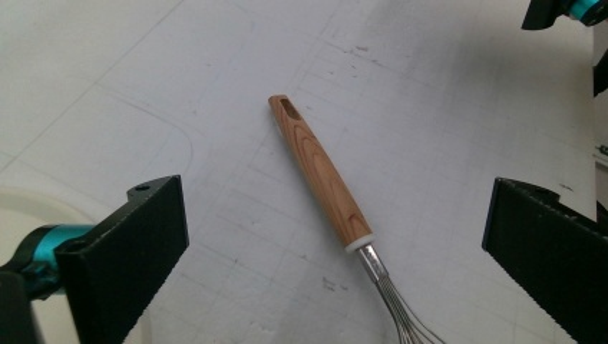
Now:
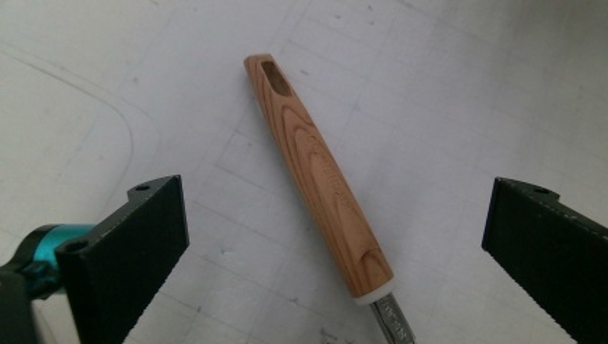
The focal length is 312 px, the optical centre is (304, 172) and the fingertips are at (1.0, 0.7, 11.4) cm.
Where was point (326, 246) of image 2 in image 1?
[325, 220]
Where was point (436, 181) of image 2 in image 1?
[404, 179]
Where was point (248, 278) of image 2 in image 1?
[271, 241]
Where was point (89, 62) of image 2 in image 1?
[165, 101]
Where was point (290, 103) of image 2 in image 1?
[299, 124]
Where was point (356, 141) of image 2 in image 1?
[345, 151]
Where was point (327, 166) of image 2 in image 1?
[325, 162]
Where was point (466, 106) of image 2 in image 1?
[425, 130]
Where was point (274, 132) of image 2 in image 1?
[289, 142]
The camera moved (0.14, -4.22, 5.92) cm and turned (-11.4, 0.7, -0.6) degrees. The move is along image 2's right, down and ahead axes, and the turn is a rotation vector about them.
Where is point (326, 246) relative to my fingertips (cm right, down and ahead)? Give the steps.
Same point in image 1: (325, 220)
Lens distortion: small
Without the rotation = (325, 220) rotated by (11.4, -0.7, 0.6) degrees = (321, 158)
Disparity in y = 158 − 246 = -88 px
Pixels from centre = 158 − 172 = -14 px
Depth = (focal length × move down − pixels from centre × move ahead) / disparity = (312 × (-4.22) − (-14) × 5.92) / (-88) = (-1316.64 − (-82.88)) / (-88) = -1233.76 / (-88) = 14.0 cm
Right of the camera = (x − centre x) × depth / focal length = (326 − 304) × 14.0 / 312 = 1.0 cm
Down from the camera = (y − centre y) × depth / focal length = (246 − 172) × 14.0 / 312 = 3.3 cm
Offset = (right, down, depth) − fingertips = (1.0, 3.3, 14.0) − (1.0, 0.7, 11.4) = (0.0, 2.6, 2.6) cm
If I closed now, would that point be between the fingertips? no
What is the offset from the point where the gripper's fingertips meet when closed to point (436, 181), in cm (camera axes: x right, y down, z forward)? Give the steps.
Same point in image 1: (404, 179)
Lens distortion: small
Without the rotation = (404, 179) rotated by (11.4, -0.7, 0.6) degrees = (402, 117)
Disparity in y = 117 − 181 = -64 px
Pixels from centre = 117 − 172 = -55 px
Depth = (focal length × move down − pixels from centre × move ahead) / disparity = (312 × (-4.22) − (-55) × 5.92) / (-64) = (-1316.64 − (-325.6)) / (-64) = -991.04 / (-64) = 15.5 cm
Right of the camera = (x − centre x) × depth / focal length = (436 − 304) × 15.5 / 312 = 6.6 cm
Down from the camera = (y − centre y) × depth / focal length = (181 − 172) × 15.5 / 312 = 0.4 cm
Offset = (right, down, depth) − fingertips = (6.6, 0.4, 15.5) − (1.0, 0.7, 11.4) = (5.6, -0.3, 4.1) cm
If I closed now, would that point be between the fingertips? no
